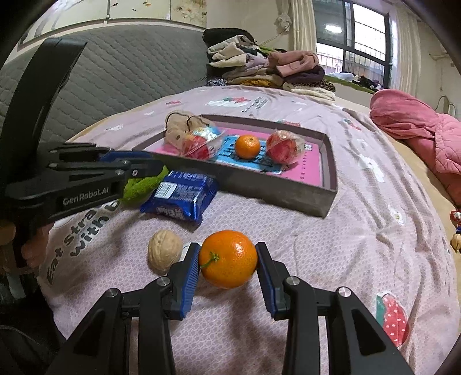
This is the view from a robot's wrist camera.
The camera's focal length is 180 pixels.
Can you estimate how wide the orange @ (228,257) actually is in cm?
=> 3.5
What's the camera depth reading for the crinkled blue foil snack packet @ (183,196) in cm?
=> 17.0
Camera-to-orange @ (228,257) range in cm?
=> 9.6
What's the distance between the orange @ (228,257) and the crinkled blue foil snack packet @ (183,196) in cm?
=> 9.3
